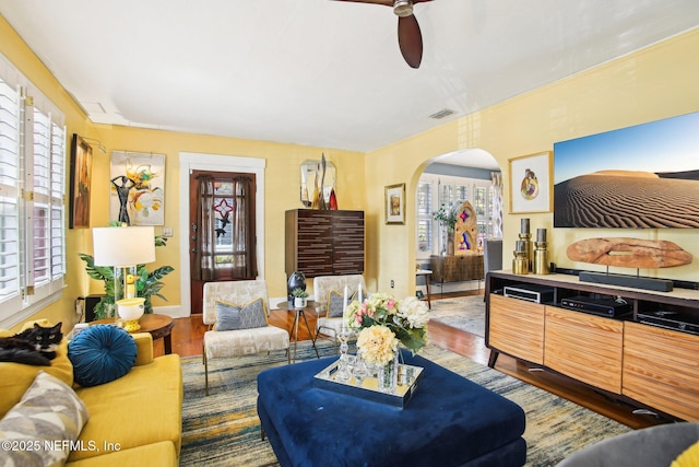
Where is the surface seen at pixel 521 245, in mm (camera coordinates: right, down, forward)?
(1566, 109, 3250)

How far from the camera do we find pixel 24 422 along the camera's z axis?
49.5 inches

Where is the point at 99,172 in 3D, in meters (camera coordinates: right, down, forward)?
(-3.29, -0.81, 4.70)

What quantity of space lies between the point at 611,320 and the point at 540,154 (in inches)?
64.0

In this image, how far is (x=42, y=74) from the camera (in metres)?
2.98

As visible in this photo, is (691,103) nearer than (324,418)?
No

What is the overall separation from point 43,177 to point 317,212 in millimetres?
3285

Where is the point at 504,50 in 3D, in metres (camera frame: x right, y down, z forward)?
(1.16, -1.37, 2.68)

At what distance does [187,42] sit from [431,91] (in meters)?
2.17

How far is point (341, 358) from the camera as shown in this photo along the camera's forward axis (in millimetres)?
2094

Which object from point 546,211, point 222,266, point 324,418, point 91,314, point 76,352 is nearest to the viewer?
point 324,418

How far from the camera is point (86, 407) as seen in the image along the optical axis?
170 cm

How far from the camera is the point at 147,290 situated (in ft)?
12.8

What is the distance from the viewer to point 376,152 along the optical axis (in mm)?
6145

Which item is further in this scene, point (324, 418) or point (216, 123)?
point (216, 123)

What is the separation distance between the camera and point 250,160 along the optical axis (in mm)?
5523

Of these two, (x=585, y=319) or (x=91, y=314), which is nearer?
(x=585, y=319)

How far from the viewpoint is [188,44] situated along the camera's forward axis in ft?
8.57

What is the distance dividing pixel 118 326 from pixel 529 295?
3.12 meters

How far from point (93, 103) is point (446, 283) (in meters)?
6.20

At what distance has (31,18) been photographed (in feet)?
7.64

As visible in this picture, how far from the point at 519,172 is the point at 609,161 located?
0.85 m

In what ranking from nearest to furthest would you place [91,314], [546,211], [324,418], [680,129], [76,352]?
[324,418], [76,352], [680,129], [546,211], [91,314]
